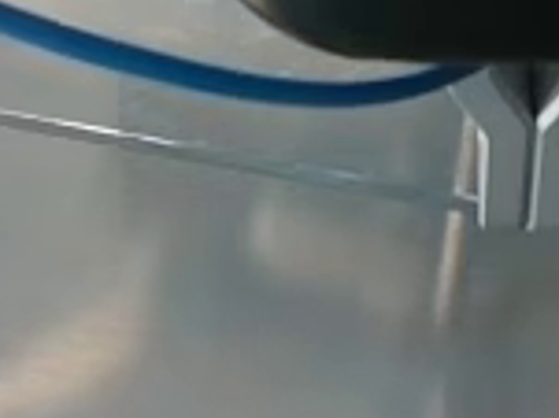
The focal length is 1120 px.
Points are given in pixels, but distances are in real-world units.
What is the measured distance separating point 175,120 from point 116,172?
0.68 inches

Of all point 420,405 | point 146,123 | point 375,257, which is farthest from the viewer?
point 146,123

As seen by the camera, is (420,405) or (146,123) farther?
(146,123)

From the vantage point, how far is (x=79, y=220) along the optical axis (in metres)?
0.18

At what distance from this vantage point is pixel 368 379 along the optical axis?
0.15 meters

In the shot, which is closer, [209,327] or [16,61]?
[209,327]

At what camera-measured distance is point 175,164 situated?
0.626 ft

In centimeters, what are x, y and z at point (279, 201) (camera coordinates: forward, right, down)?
(18.4, 0.0, -0.1)

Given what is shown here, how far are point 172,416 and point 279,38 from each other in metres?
0.10

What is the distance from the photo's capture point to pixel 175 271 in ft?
0.56

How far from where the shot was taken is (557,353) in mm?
158

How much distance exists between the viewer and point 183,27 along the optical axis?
0.23 m

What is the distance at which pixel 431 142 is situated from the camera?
19.8cm

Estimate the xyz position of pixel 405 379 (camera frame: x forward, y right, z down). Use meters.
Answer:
(0.154, 0.017, 0.023)

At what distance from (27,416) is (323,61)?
0.10 meters

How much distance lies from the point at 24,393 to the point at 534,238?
0.260 ft

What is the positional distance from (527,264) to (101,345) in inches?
2.54

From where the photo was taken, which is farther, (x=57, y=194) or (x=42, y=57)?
(x=42, y=57)

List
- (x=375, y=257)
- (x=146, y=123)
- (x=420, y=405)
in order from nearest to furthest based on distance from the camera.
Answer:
(x=420, y=405), (x=375, y=257), (x=146, y=123)

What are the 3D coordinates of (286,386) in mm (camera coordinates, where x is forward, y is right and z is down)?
(153, 1, 24)

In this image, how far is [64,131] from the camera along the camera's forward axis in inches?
7.80

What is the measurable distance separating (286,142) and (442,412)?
2.54 inches

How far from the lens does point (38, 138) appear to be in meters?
0.20
